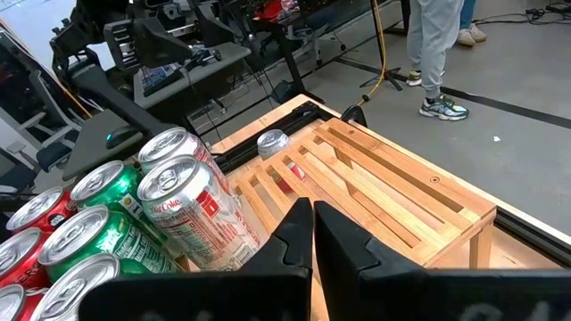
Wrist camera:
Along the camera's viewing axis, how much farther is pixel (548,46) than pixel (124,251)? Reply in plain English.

Depth-wise, pixel (548,46) exceeds pixel (124,251) by 1.87 metres.

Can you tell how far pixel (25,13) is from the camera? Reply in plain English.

From the lens, pixel (25,13) is about 2.37 metres away.

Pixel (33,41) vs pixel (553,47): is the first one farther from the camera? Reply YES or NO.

YES.

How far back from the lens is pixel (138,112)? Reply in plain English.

The depth at pixel (138,112) is 0.63 metres.

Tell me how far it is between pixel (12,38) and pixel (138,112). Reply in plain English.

distance from pixel (12,38) to pixel (138,112) is roughly 2.77 metres

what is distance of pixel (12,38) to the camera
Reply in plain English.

From where the picture was taken, pixel (12,38) is about 2.36 metres away.

